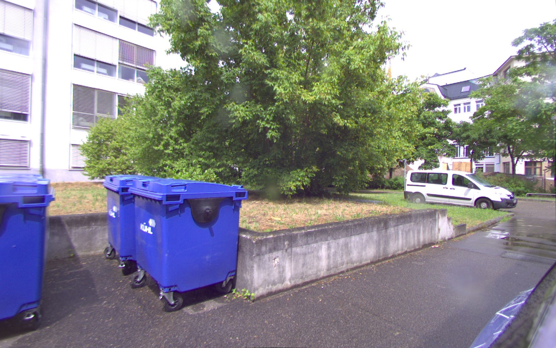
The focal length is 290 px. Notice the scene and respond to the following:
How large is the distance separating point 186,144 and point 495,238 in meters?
13.7

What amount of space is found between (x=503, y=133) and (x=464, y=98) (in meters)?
35.7

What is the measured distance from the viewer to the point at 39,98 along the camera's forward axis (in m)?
14.2

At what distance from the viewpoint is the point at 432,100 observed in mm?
29408

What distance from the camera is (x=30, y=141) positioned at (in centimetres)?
1402

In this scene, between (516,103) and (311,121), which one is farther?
(516,103)

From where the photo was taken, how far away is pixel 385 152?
1015 cm

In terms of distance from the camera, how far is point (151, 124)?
776 centimetres

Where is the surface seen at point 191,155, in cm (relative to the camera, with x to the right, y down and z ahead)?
(-213, -38, 743)

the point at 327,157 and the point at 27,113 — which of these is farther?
the point at 27,113

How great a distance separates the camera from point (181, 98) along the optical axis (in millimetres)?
6654

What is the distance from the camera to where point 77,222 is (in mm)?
4750

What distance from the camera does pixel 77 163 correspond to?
50.4ft

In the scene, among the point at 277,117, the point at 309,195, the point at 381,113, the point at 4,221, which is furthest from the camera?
the point at 309,195

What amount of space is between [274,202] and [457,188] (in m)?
11.5

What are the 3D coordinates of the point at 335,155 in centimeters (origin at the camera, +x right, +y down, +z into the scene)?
(177, -43, 831)

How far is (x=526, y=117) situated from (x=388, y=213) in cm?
3173

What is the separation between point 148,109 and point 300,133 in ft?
14.4

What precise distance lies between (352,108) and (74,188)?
1519 centimetres

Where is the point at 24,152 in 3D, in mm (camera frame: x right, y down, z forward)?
(-12051, -855, 13854)

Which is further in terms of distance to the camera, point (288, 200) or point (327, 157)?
point (327, 157)

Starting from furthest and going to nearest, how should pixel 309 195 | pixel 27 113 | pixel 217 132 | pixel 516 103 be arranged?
pixel 516 103 > pixel 27 113 > pixel 309 195 > pixel 217 132

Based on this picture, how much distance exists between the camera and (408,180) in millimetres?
16054
